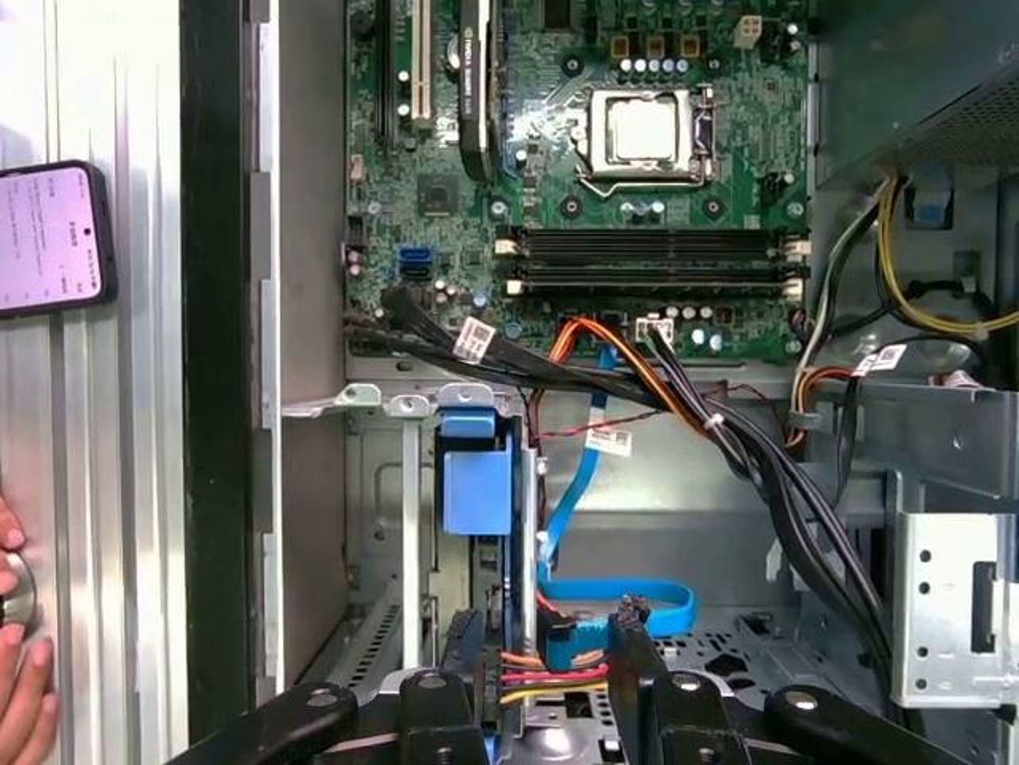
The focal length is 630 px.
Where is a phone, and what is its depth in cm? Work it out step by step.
Position in the image: (48, 239)
Endpoints: (43, 165), (60, 309)
Size in pixels = √((60 − 43)² + (309 − 165)²) = 145 px
Actual size ≈ 7.9 cm
Depth = focal length × actual size / size in pixels = 630 × 7.9 / 145 = 34.3 cm
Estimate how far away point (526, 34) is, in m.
0.331
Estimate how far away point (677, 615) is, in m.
0.214
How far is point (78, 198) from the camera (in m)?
0.342
